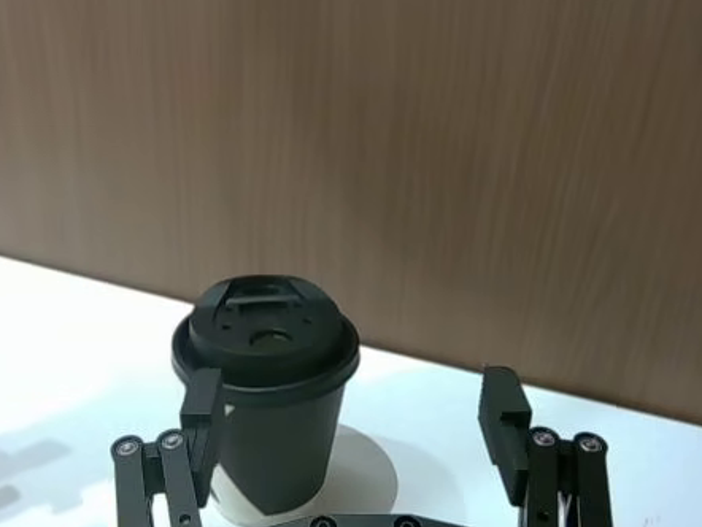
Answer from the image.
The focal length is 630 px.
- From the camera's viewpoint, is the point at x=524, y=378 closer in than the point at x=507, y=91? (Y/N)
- N
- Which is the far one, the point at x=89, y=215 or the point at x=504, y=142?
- The point at x=89, y=215 is the more distant one.
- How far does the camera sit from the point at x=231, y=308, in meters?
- I'd estimate 0.301 metres.
